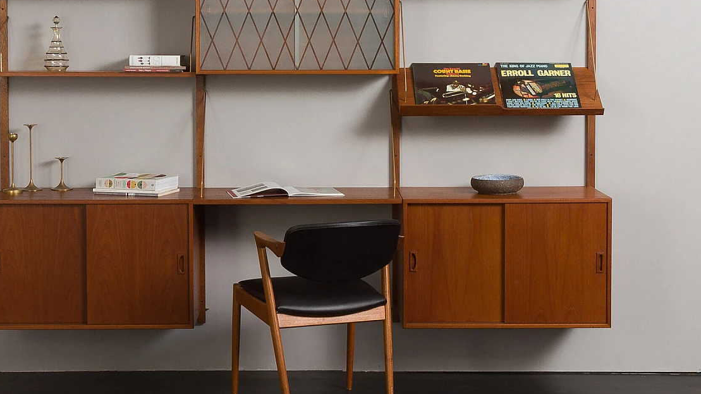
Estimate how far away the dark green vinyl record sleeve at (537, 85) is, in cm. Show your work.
Edges: (499, 84), (576, 84)
True size ≈ 35.0 cm
Size in the image = 576 − 499 = 77 px
Focal length ≈ 780 px
Distance from the camera = focal length × true size ÷ size in the image = 780 × 35.0 ÷ 77 = 354.5 cm
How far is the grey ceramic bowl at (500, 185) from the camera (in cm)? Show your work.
Edges: (470, 184), (524, 184)
True size ≈ 23.3 cm
Size in the image = 524 − 470 = 54 px
Distance from the camera = focal length × true size ÷ size in the image = 780 × 23.3 ÷ 54 = 336.6 cm
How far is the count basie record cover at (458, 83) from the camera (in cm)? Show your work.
Edges: (413, 84), (493, 84)
True size ≈ 36.4 cm
Size in the image = 493 − 413 = 80 px
Distance from the camera = focal length × true size ÷ size in the image = 780 × 36.4 ÷ 80 = 354.9 cm
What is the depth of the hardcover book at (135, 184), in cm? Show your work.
Edges: (95, 184), (178, 184)
True size ≈ 37.3 cm
Size in the image = 178 − 95 = 83 px
Distance from the camera = focal length × true size ÷ size in the image = 780 × 37.3 ÷ 83 = 350.5 cm
